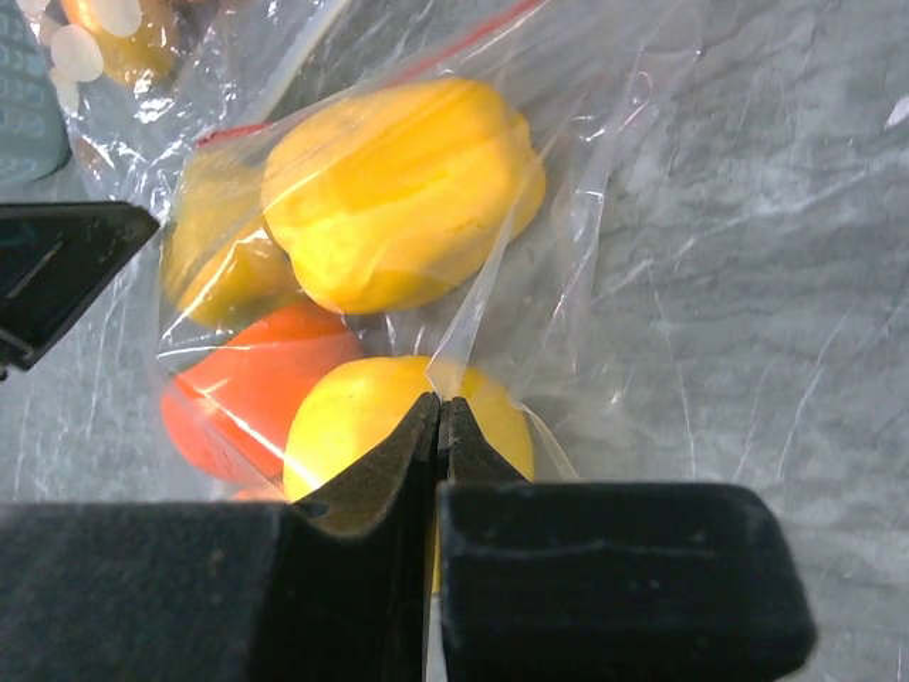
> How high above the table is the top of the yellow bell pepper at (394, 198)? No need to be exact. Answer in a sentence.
The top of the yellow bell pepper at (394, 198) is 0.06 metres above the table.
